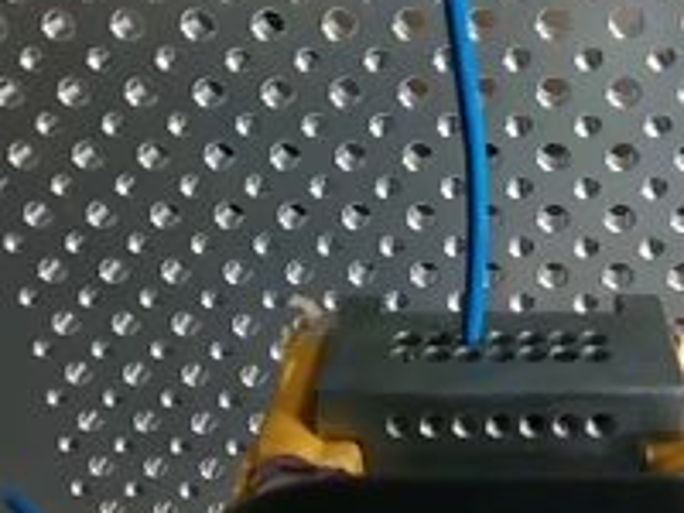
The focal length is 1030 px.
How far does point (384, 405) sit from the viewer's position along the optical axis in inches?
4.58

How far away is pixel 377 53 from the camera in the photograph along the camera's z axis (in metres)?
0.294

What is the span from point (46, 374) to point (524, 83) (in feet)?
0.638

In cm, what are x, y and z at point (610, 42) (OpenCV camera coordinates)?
(7.4, -5.9, 27.7)

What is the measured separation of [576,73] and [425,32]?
4.4 centimetres

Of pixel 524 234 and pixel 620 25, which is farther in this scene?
pixel 524 234

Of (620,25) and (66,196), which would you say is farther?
(66,196)

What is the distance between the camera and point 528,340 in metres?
0.123

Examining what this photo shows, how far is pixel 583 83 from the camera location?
0.284 meters

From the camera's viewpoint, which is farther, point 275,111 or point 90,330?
point 90,330

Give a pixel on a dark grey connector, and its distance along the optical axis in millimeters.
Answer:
(501,367), 118 millimeters

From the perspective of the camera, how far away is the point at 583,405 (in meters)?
0.112

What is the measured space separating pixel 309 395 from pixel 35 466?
0.294 metres

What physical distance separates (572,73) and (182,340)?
0.517 ft

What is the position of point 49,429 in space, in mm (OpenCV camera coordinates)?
(-101, 60, 383)

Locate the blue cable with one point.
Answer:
(463, 46)

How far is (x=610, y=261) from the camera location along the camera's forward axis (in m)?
0.310

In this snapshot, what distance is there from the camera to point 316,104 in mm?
303

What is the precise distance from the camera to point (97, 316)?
13.97 inches
